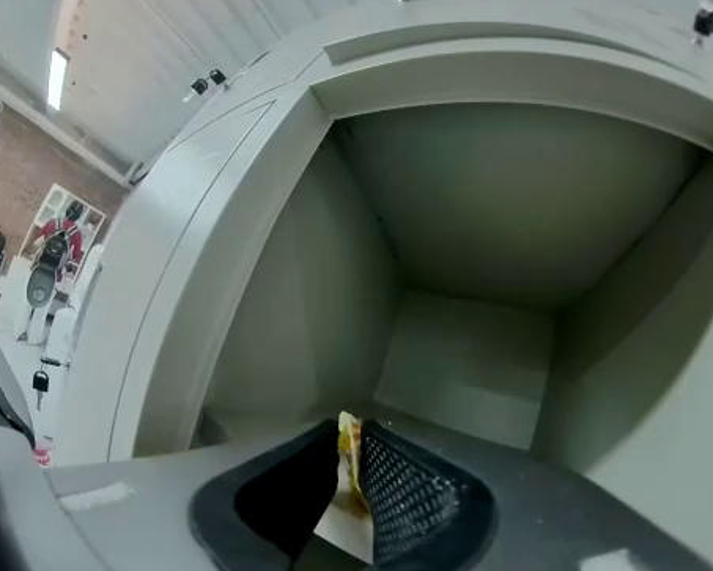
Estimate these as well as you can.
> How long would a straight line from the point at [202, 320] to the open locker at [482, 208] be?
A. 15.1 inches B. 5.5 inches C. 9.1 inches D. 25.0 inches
C.
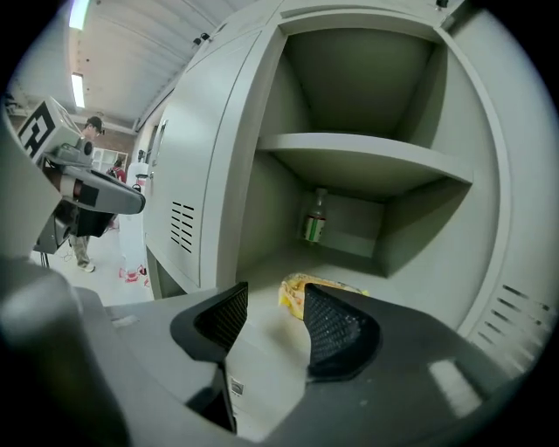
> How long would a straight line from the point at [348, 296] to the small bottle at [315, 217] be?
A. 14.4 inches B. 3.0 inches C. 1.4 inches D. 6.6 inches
A.
